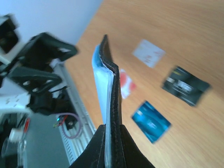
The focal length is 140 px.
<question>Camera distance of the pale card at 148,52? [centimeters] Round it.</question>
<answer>38</answer>
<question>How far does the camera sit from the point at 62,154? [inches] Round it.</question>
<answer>21</answer>
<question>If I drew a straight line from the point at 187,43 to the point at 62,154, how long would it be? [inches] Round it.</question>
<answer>22</answer>
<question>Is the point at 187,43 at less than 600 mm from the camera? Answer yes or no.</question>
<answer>yes</answer>
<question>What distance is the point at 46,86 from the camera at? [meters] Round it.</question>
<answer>0.24</answer>
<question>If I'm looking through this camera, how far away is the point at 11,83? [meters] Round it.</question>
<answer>0.73</answer>
